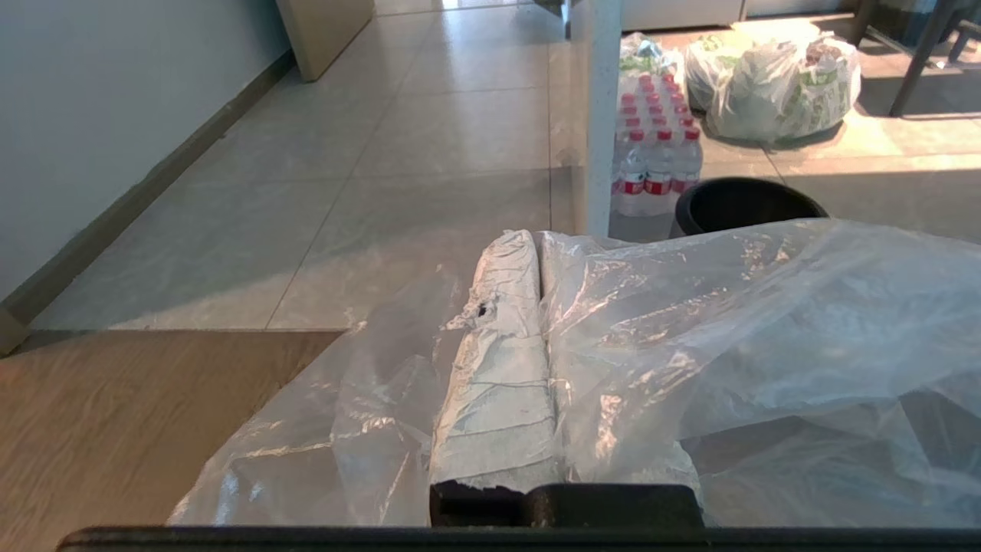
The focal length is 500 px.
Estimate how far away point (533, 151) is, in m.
1.523
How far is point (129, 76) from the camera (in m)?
1.437
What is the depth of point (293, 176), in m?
1.546
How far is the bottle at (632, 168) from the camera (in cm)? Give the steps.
Physical span ≈ 20.9 cm
Edges: (630, 216), (635, 129)
Span in pixels = sqrt((635 - 630)^2 + (216 - 129)^2) = 87 px
Distance = focal length * physical span / span in pixels = 500 * 20.9 / 87 = 120.1 cm
